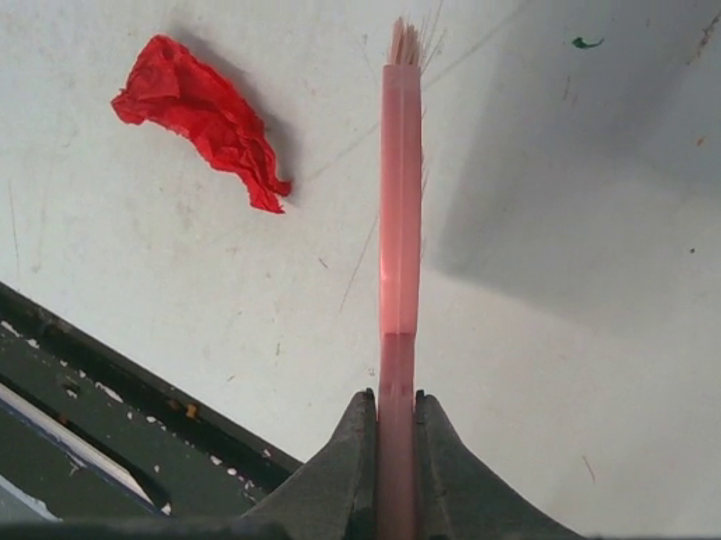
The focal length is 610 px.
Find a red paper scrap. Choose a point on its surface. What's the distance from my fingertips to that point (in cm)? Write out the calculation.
Where the fingertips would meet: at (397, 404), depth ~ 14.9 cm
Red paper scrap: at (178, 97), depth ~ 31.4 cm
Forward = object depth - fingertip depth = 31.4 - 14.9 = 16.5 cm
Right of the fingertips ~ -11.7 cm
Down from the fingertips ~ -14.2 cm
Distance = sqrt(forward**2 + right**2 + down**2) = sqrt(16.5**2 + (-11.7)**2 + (-14.2)**2) = 24.7 cm
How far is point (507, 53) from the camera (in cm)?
26.5
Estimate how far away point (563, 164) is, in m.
0.27
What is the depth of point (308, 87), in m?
0.30
